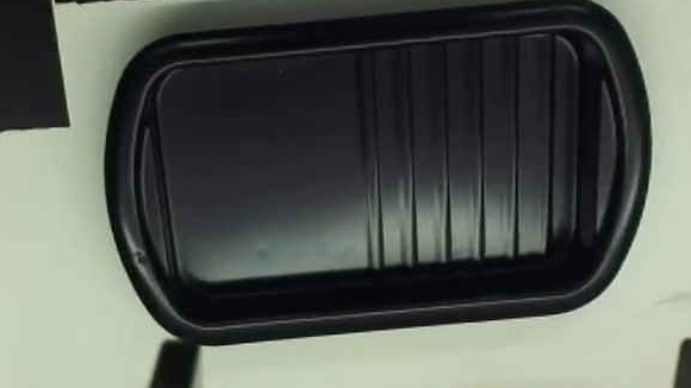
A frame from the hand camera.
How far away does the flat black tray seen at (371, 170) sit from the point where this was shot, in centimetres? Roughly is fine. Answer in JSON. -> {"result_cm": 45}
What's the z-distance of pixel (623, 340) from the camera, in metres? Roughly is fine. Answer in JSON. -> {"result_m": 0.49}
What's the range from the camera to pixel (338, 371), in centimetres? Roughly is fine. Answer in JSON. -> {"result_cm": 48}
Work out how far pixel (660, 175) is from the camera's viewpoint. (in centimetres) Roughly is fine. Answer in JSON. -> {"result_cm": 47}
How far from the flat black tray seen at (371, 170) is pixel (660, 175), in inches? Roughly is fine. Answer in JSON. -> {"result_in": 6}
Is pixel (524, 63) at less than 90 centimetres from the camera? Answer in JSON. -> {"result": true}
